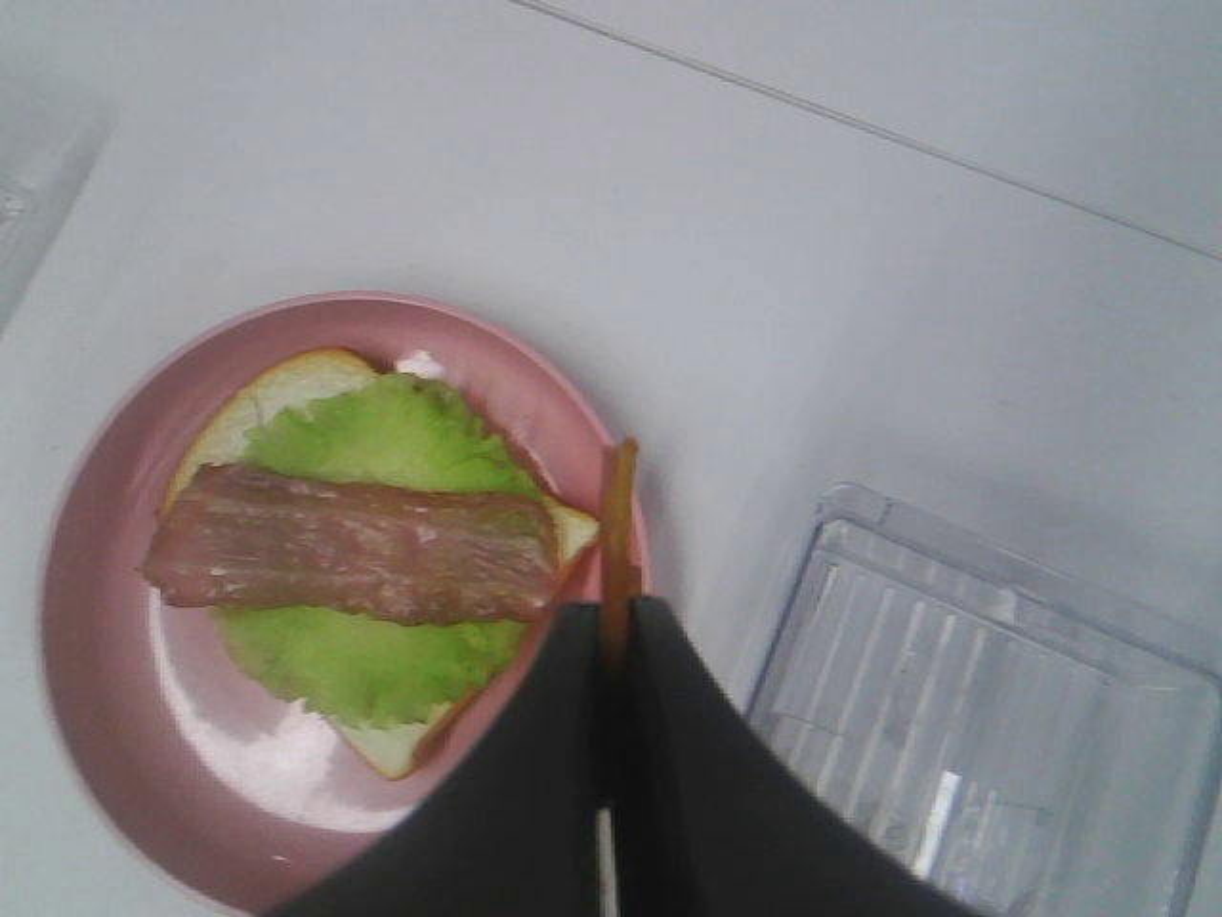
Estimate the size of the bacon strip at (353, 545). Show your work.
Actual size ≈ 13.1 cm
Edge pixels: (157, 532), (555, 560)
Apparent size = √((555 - 157)² + (560 - 532)²) = 399 px
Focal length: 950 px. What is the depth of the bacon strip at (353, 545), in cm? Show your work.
Distance from the camera = focal length × actual size / apparent size = 950 × 13.1 / 399 = 31.2 cm
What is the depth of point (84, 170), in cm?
38.2
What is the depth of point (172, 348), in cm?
36.7
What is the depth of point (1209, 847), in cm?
32.0
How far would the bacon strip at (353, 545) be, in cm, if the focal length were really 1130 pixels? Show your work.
Distance from the camera = focal length × actual size / apparent size = 1130 × 13.1 / 399 = 37.1 cm
